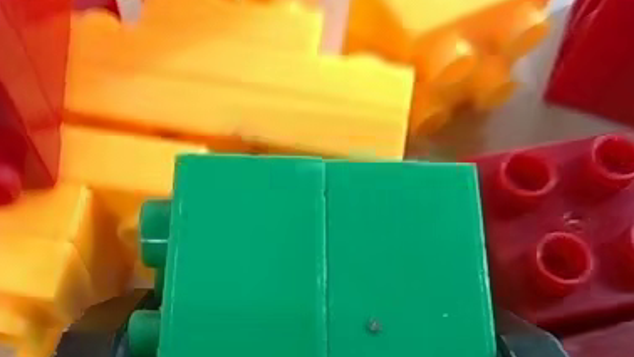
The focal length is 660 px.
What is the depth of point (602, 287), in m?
0.098
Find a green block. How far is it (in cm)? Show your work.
Position in the image: (411, 324)
Endpoints: (328, 302), (489, 303)
Apparent size = sqrt((489 - 328)**2 + (303 - 302)**2) = 161 px
True size ~ 2.0 cm
Depth = focal length * true size / apparent size = 660 * 2.0 / 161 = 8.2 cm
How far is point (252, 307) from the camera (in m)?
0.079
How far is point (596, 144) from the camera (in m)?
0.107
